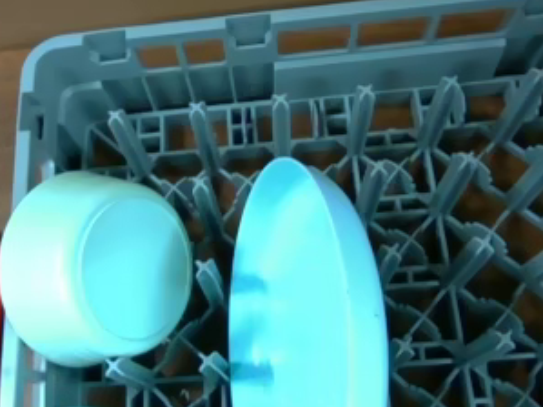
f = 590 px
Q1. nearer the camera? the point at (149, 377) or the point at (362, 146)
(A) the point at (362, 146)
(B) the point at (149, 377)
A1. (B)

Q2. Is the point at (177, 404) nearer to the camera than the point at (511, 53), or the other way round?
(A) the point at (511, 53)
(B) the point at (177, 404)
A2. (B)

Q3. Depth estimate for the point at (394, 9), please.
(A) 38.8 centimeters
(B) 84.0 centimeters
(C) 57.1 centimeters
A3. (A)

Q4. I'd like the distance from the camera to the point at (298, 48).
(A) 66.8 centimeters
(B) 41.6 centimeters
(C) 107.1 centimeters
(D) 26.0 centimeters
A4. (B)

Q5. Find the real distance, not the image one, between the point at (454, 6) and the point at (177, 404).
(A) 31.2 centimeters
(B) 44.2 centimeters
A5. (A)

Q6. How far is the point at (454, 6) from where the picture was taken?
(A) 88.5 centimeters
(B) 39.1 centimeters
(C) 26.0 centimeters
(D) 58.8 centimeters
A6. (B)

